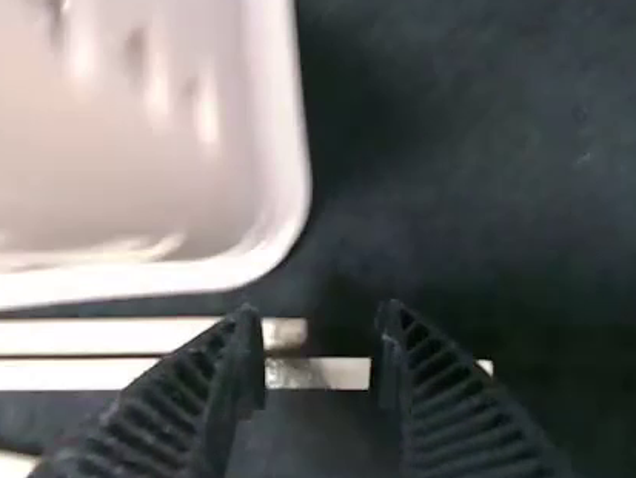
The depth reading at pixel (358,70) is 14 cm.
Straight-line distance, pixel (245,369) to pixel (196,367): 1 cm.
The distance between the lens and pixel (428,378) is 11 cm.
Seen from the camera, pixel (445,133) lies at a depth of 13 cm.
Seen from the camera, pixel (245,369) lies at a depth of 12 cm.
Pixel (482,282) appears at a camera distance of 13 cm.
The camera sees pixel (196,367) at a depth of 11 cm.
